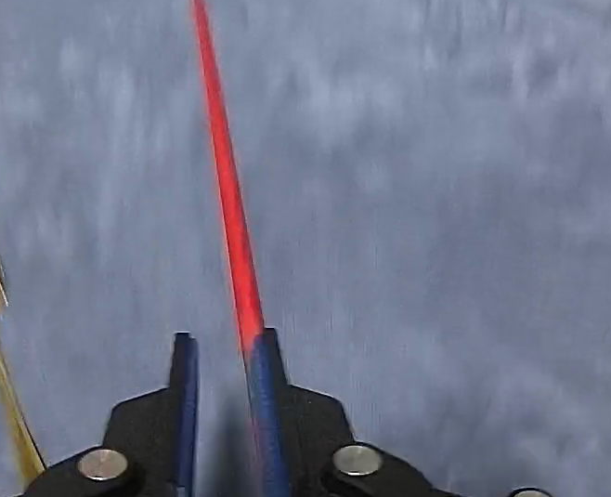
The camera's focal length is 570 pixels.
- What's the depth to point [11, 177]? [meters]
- Roughly 0.221 m from the viewpoint.
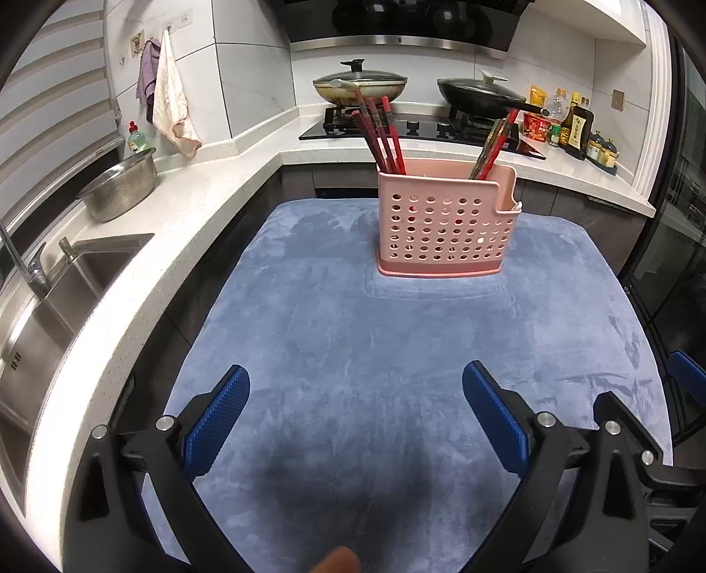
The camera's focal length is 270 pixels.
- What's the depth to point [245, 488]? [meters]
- Roughly 0.188 m from the viewpoint.
